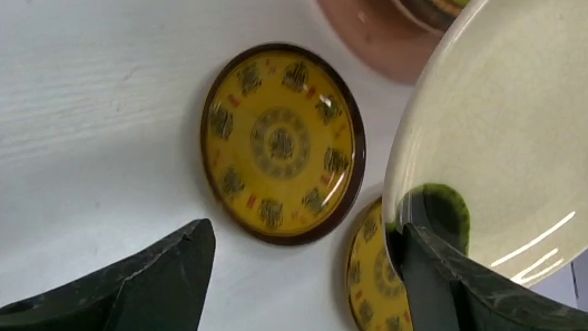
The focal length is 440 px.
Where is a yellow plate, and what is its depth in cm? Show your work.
Position in the image: (282, 138)
Edges: (282, 44), (282, 244)
Span in pixels = 244 - 44 = 200 px
Actual span ≈ 14.9 cm
Depth = focal length * actual span / span in pixels = 440 * 14.9 / 200 = 32.8 cm
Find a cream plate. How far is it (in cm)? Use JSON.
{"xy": [520, 122], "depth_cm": 16.8}
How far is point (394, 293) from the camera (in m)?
0.42
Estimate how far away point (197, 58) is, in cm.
29.6
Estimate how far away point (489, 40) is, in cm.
14.3
